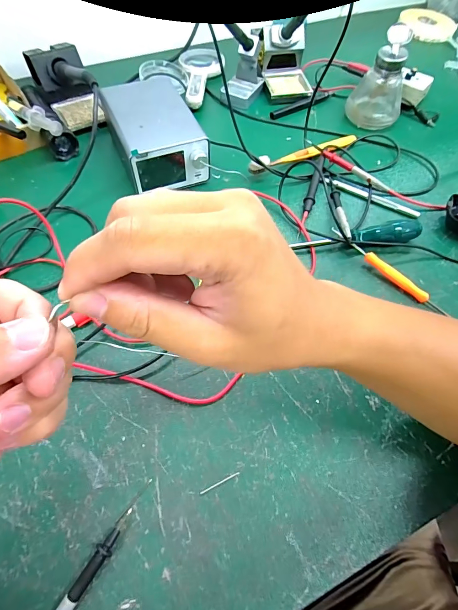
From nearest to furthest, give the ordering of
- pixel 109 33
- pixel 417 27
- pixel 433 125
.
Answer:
pixel 433 125, pixel 109 33, pixel 417 27

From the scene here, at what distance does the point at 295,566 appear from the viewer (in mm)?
251

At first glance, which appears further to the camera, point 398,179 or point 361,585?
point 398,179

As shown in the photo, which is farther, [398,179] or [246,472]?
[398,179]

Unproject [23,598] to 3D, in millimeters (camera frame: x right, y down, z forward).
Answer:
(-140, 200, 235)

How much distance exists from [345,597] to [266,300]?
1.478ft

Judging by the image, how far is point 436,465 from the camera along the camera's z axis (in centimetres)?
29.3

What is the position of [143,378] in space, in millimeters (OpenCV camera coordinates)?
(-79, 68, 320)

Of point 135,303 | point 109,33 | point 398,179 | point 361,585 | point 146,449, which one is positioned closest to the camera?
point 135,303

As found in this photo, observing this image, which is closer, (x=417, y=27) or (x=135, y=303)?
(x=135, y=303)

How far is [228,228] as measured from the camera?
123 mm

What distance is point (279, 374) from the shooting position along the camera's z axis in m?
0.327

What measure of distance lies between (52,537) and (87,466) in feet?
0.163

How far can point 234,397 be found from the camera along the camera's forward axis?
0.315 metres

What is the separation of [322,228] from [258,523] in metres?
0.317

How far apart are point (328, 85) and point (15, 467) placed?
26.53 inches

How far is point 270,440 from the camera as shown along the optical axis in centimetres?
29.6

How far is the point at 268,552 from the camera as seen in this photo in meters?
0.256

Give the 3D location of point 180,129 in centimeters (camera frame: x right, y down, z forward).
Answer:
(-5.9, -21.4, 42.3)

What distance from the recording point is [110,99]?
0.437 meters

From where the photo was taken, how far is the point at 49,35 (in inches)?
22.98

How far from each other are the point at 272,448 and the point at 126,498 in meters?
0.123

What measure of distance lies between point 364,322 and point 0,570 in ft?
0.979
